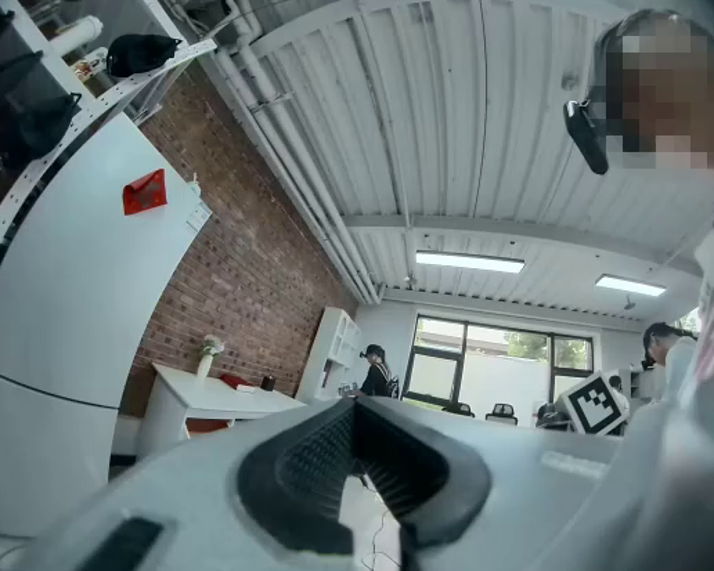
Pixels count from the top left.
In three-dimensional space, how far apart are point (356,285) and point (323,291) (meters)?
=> 0.81
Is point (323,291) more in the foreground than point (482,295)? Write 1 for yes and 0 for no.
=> 1
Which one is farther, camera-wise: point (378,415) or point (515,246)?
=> point (515,246)
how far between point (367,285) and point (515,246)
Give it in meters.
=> 2.22
